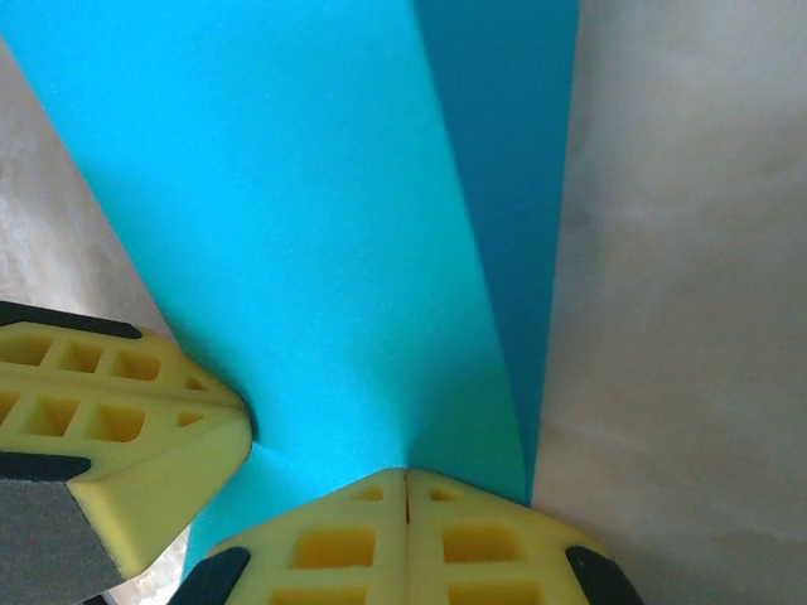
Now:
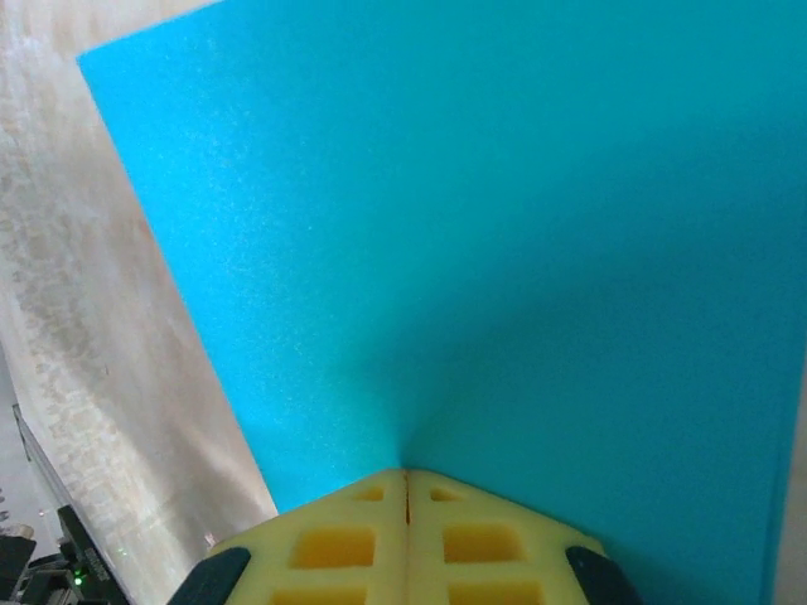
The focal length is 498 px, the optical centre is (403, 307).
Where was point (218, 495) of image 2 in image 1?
hidden
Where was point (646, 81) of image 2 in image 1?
out of view
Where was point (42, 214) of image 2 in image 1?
out of view
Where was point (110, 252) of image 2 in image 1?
[40, 182]
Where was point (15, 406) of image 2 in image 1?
out of view
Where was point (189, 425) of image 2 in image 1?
hidden
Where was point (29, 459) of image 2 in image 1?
out of view
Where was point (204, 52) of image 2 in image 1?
out of view
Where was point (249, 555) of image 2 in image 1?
on the gripper
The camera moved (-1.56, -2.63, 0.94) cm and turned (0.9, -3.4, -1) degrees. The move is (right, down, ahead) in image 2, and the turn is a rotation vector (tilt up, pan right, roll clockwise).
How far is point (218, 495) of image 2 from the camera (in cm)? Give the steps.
In image 1: hidden, so can't triangulate
Depth by eye ≈ 17.0 cm
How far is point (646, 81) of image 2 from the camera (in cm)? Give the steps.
In image 1: out of view, so can't triangulate
Depth by eye ≈ 5.3 cm
